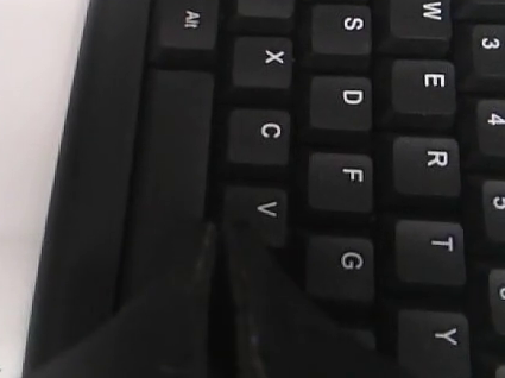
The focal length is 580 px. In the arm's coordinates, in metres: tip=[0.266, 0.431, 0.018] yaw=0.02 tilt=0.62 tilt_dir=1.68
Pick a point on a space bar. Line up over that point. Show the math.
Space bar: pixel (171, 177)
Going straight down, the gripper lands at: (220, 293)
Offset right in the picture ≈ -0.011 m
Offset up in the picture ≈ 0.026 m
Picture right, in the arm's axes = (cos(yaw), sin(yaw)) = (cos(0.02), sin(0.02)) = (1.000, 0.020)
Picture up, in the arm's axes = (-sin(yaw), cos(yaw)) = (-0.020, 1.000)
Move = offset right · picture right + offset up · picture up = -0.011 · (1.000, 0.020) + 0.026 · (-0.020, 1.000) = (-0.012, 0.026) m
New position = tip + move = (0.266, 0.431) + (-0.012, 0.026) = (0.254, 0.457) m
Length of the move = √((-0.012)² + 0.026²) = 0.029 m
Lined up before moving (within 0.02 m)? 0.029 ≥ 0.02, so no
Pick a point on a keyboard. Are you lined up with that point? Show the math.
Keyboard: pixel (355, 95)
Going straight down, the gripper lands at: (220, 293)
Offset right in the picture ≈ 0.032 m
Offset up in the picture ≈ 0.046 m
Picture right, in the arm's axes = (cos(yaw), sin(yaw)) = (cos(0.02), sin(0.02)) = (1.000, 0.020)
Picture up, in the arm's axes = (-sin(yaw), cos(yaw)) = (-0.020, 1.000)
Move = offset right · picture right + offset up · picture up = 0.032 · (1.000, 0.020) + 0.046 · (-0.020, 1.000) = (0.031, 0.047) m
New position = tip + move = (0.266, 0.431) + (0.031, 0.047) = (0.297, 0.478) m
Length of the move = √(0.031² + 0.047²) = 0.056 m
Lined up (within 0.02 m)? 0.056 ≥ 0.02, so no
